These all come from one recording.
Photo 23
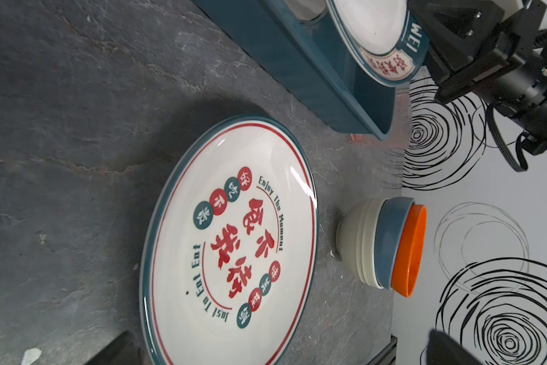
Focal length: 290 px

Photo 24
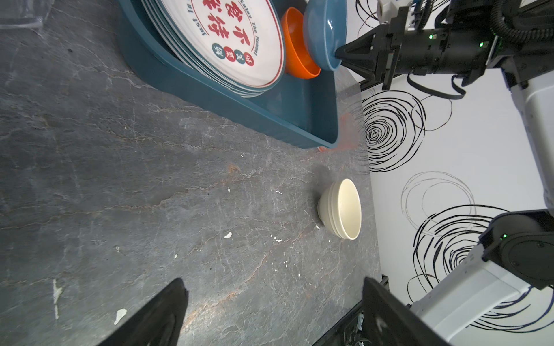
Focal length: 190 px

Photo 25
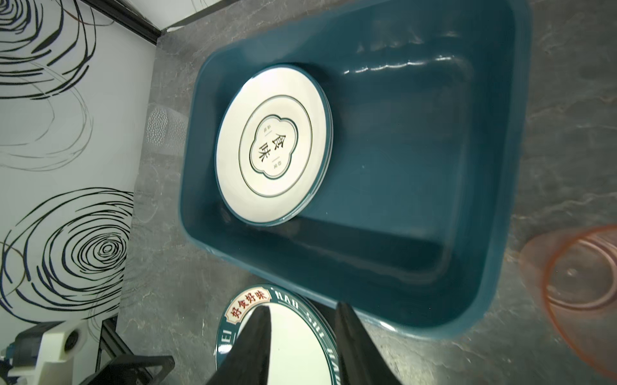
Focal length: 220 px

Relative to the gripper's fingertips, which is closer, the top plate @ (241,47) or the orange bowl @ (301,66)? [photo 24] the top plate
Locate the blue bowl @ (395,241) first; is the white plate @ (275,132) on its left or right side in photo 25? left
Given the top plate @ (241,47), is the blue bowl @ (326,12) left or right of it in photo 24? right
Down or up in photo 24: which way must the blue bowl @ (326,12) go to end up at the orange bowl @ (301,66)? down
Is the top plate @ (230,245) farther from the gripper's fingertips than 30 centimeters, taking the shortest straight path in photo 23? no
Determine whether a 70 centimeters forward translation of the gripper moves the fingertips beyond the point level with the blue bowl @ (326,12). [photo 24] yes
